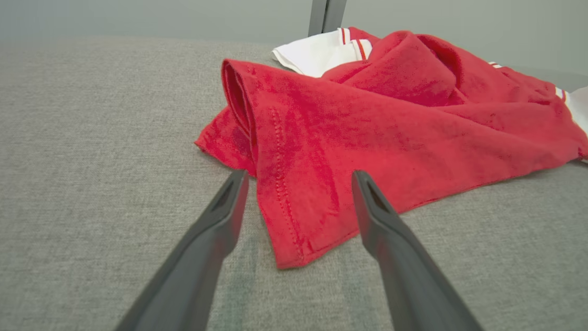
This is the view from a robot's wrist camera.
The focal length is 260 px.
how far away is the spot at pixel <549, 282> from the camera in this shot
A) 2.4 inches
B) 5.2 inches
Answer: B
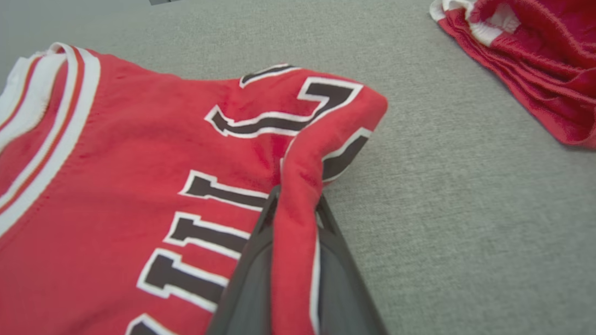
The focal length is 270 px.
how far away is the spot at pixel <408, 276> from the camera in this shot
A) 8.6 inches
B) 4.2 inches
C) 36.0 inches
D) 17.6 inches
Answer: B
